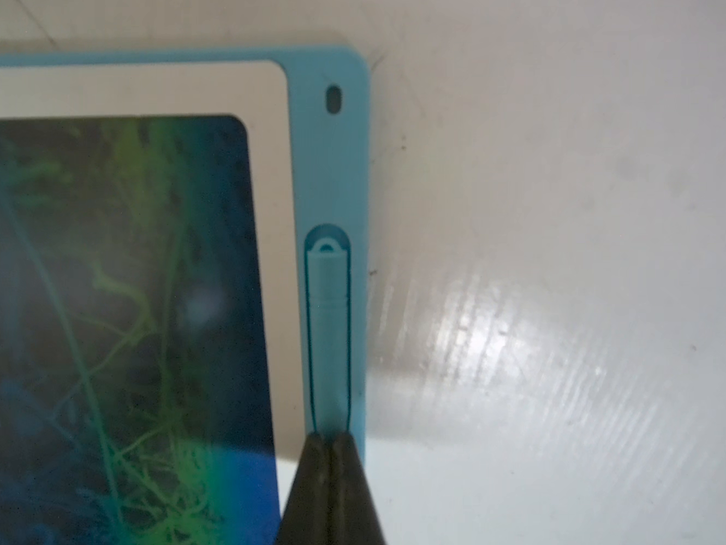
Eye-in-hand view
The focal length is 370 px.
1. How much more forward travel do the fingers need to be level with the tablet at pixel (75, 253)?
9 mm
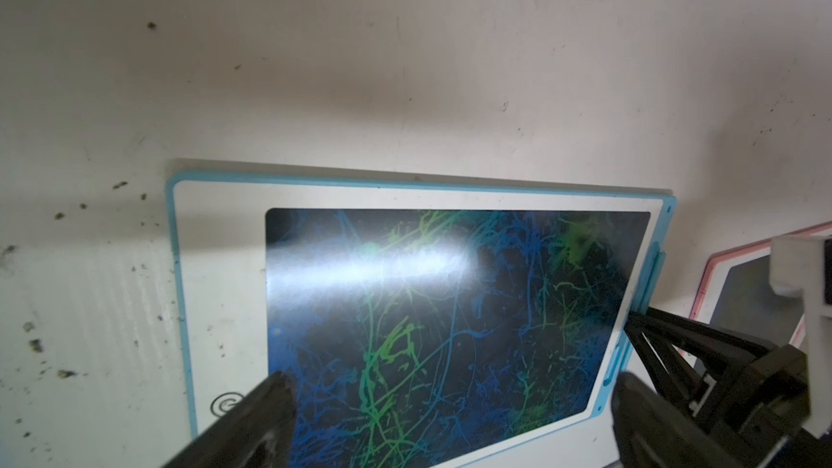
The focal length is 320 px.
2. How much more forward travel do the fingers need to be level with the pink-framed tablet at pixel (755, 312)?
215 mm
